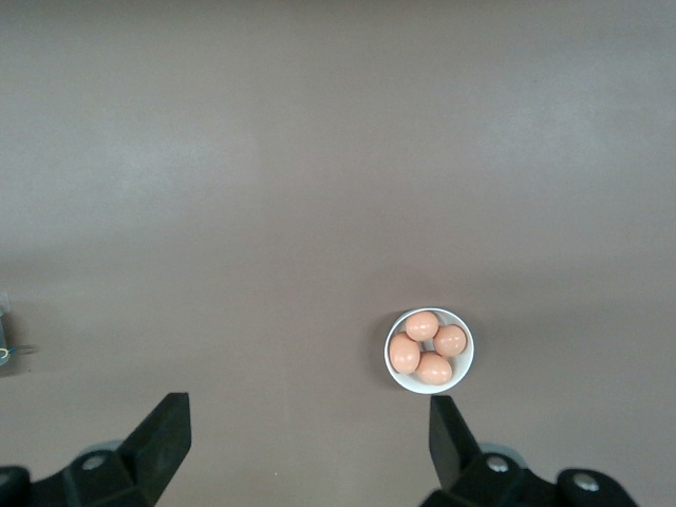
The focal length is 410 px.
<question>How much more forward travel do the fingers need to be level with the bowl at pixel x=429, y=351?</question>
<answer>373 mm</answer>
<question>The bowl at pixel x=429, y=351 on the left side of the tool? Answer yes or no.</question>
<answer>no</answer>
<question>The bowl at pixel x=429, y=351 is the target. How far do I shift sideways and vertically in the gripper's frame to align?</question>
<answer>134 mm right, then 113 mm down</answer>
